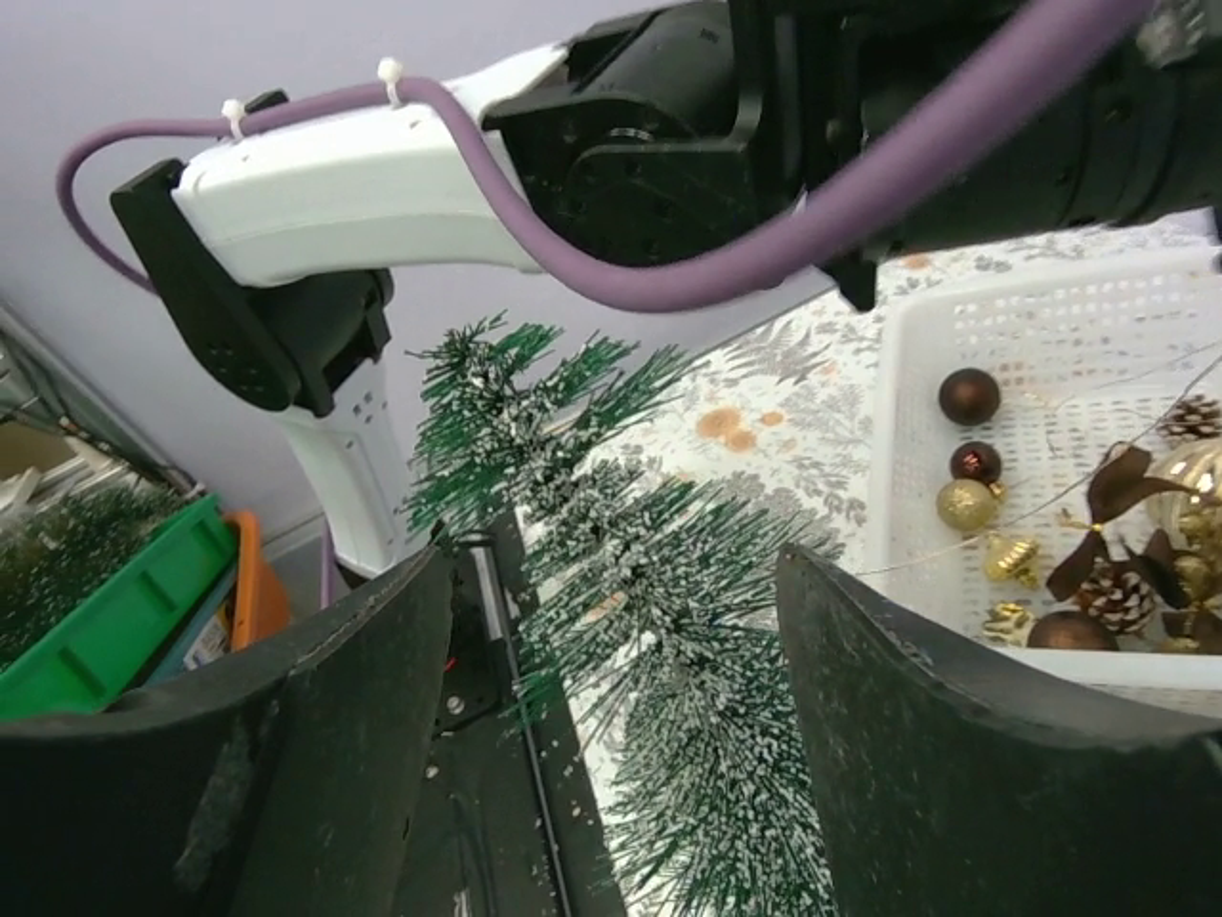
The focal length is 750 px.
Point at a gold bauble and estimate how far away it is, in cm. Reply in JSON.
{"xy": [969, 505], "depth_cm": 53.1}
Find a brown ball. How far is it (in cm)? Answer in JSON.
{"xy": [969, 396], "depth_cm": 59.3}
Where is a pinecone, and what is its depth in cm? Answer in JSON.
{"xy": [1114, 597], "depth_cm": 43.6}
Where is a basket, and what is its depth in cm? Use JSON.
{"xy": [1093, 344], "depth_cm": 58.2}
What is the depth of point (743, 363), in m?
0.814
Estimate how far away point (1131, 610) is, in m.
0.433
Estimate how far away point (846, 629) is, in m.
0.103
